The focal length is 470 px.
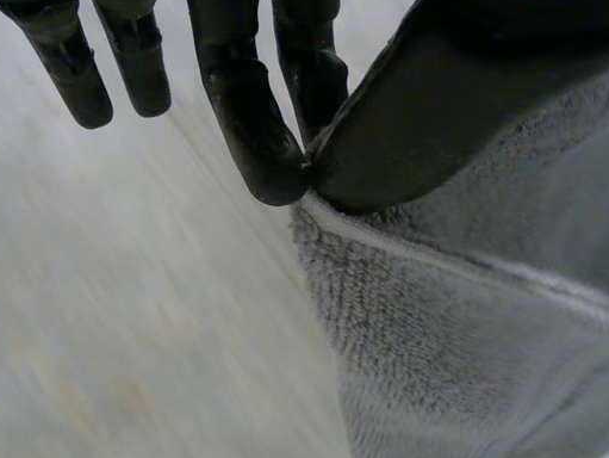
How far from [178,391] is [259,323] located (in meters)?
0.125

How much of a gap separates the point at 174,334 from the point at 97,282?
114mm

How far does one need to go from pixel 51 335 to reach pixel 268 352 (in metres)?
0.253

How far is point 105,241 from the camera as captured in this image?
0.576 m

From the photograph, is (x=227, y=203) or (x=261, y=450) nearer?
(x=261, y=450)

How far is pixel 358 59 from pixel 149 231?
0.446 metres

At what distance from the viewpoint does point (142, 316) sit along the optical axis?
553 mm

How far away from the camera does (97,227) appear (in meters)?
0.580

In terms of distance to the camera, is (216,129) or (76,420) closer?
(76,420)

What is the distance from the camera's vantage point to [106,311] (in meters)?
0.546

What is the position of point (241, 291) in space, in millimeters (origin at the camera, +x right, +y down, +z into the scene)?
(-81, 80, 595)

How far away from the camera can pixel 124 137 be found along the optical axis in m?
0.633

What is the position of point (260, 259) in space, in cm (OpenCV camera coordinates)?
(-5.9, 4.0, 61.6)

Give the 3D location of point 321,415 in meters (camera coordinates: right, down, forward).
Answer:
(0.020, 0.227, 0.561)

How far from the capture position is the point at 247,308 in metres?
0.588

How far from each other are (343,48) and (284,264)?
393 millimetres

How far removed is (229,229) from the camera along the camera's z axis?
2.040ft

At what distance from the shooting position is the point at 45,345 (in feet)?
1.693

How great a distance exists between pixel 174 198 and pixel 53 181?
0.503 feet

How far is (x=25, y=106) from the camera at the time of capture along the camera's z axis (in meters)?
0.615
